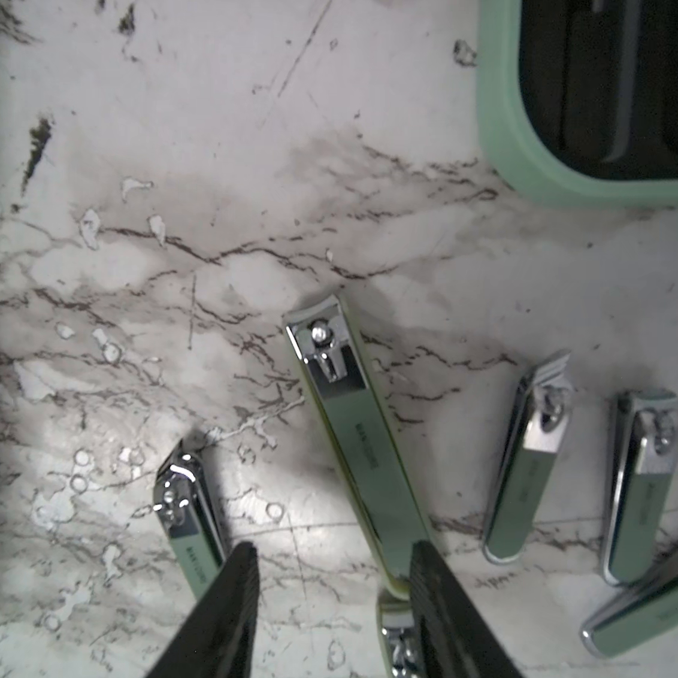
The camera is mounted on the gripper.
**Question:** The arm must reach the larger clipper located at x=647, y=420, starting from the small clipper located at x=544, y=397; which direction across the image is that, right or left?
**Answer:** right

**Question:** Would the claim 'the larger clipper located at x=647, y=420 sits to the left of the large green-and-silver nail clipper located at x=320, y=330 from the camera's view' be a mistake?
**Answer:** yes

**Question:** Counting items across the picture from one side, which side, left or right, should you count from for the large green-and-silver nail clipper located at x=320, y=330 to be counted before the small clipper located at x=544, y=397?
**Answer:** left

